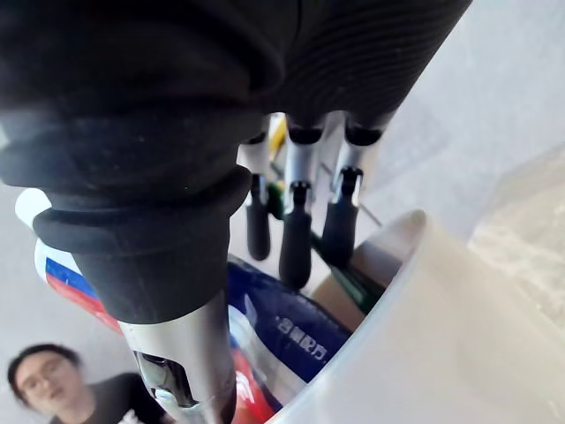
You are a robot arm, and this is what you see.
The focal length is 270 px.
- hey which is further back, point (226, 353) or point (433, 252)
- Between point (226, 353) and point (433, 252), the object deeper in the scene is point (433, 252).
- hey which is further back, point (424, 329) or point (175, 335)
- Between point (424, 329) and point (175, 335), the object deeper in the scene is point (424, 329).
- how far is point (226, 353) from point (424, 329) in real life
- Point (424, 329) and point (226, 353) sit about 101 mm from each other.
- Tell me the distance from the viewpoint to point (314, 58).
- The camera is separated from point (314, 58) by 65 mm.
- How distant is point (433, 252) from point (175, 335)?
- The direct distance between point (175, 335) and point (433, 252) works out to 101 mm.
- I'd like the distance from the camera to point (372, 103).
- From where the picture was taken, point (372, 103) is about 79 mm away.
